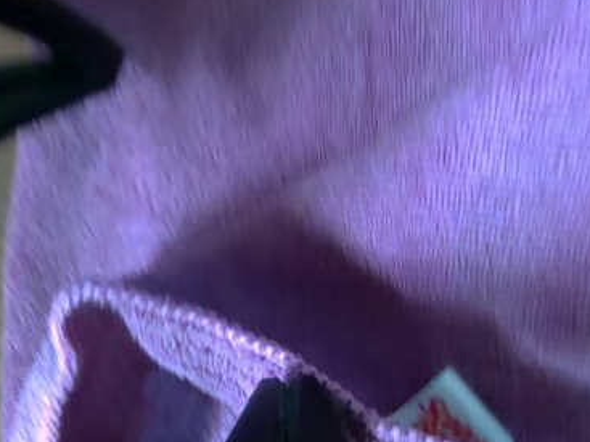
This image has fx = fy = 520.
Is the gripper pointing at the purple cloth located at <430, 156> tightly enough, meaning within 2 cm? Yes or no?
No.
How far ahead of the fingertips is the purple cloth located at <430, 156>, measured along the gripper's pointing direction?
About 45 mm.
